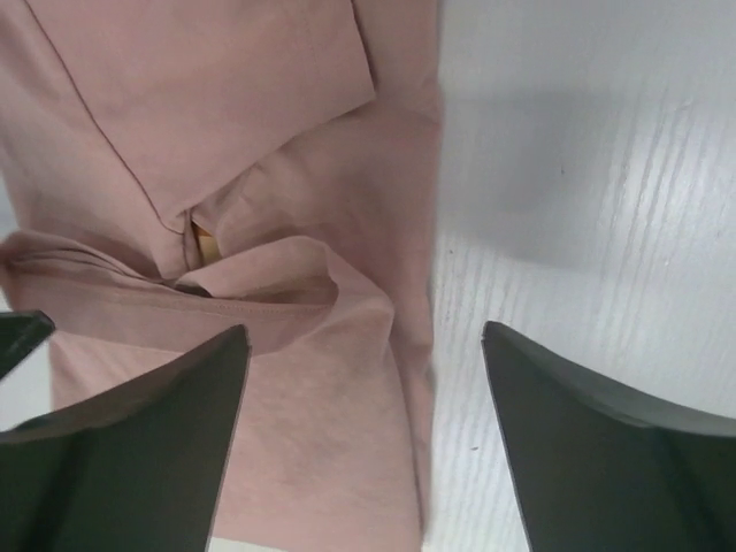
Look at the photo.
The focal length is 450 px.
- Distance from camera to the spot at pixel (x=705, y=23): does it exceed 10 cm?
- Yep.
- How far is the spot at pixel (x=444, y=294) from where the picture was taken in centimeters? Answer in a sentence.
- The distance from the camera to the spot at pixel (x=444, y=294) is 19.3 cm.
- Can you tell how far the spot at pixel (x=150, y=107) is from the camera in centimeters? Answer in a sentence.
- The depth of the spot at pixel (x=150, y=107) is 19.1 cm.
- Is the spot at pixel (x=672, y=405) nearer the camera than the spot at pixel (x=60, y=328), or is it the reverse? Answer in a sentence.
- The nearer to the camera, of the spot at pixel (x=672, y=405) and the spot at pixel (x=60, y=328), is the spot at pixel (x=672, y=405).
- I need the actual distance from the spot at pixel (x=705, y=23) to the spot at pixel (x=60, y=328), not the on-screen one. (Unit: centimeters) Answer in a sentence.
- Taking depth into account, the spot at pixel (x=705, y=23) and the spot at pixel (x=60, y=328) are 29.8 cm apart.
